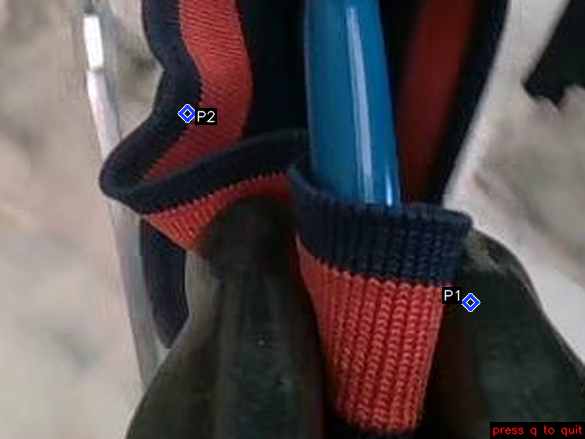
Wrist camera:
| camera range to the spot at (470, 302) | 2.7 inches. |
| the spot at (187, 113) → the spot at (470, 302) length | 1.9 inches. |
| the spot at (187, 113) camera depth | 4.0 inches. |
